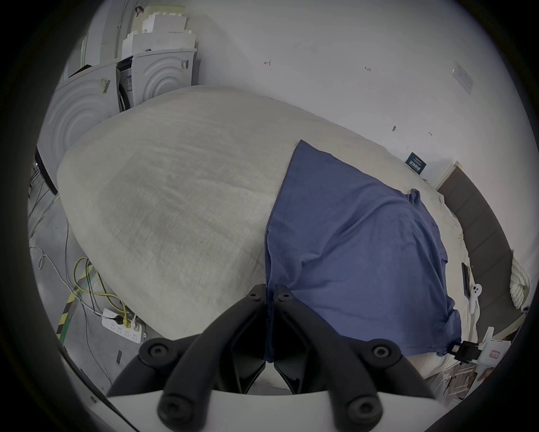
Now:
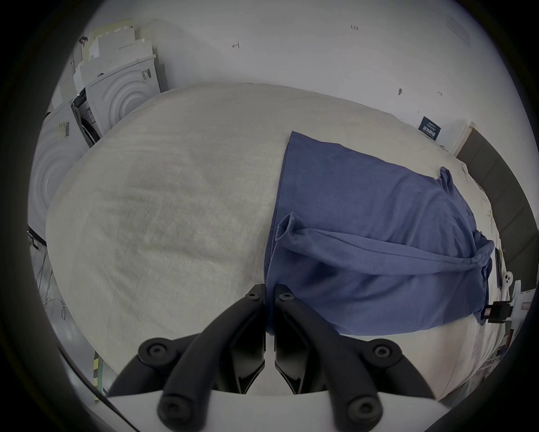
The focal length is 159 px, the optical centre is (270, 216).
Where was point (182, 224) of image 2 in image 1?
[227, 170]
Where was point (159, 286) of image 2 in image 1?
[206, 198]
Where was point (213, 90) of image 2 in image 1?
[241, 96]
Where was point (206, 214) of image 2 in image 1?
[244, 169]
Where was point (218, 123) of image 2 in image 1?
[249, 122]
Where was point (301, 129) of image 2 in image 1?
[306, 139]
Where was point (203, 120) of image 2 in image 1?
[237, 117]
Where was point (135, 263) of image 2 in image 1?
[187, 184]
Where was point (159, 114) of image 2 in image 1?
[197, 102]
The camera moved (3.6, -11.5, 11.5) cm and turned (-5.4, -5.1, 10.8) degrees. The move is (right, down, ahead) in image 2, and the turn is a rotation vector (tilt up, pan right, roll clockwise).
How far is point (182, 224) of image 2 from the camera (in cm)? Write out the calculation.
Same point in image 1: (227, 170)
Lens distortion: too large to triangulate
Estimated depth ≈ 18.5 cm
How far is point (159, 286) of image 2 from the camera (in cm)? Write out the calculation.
Same point in image 1: (206, 198)
Lens distortion: too large to triangulate
Estimated depth ≈ 14.1 cm
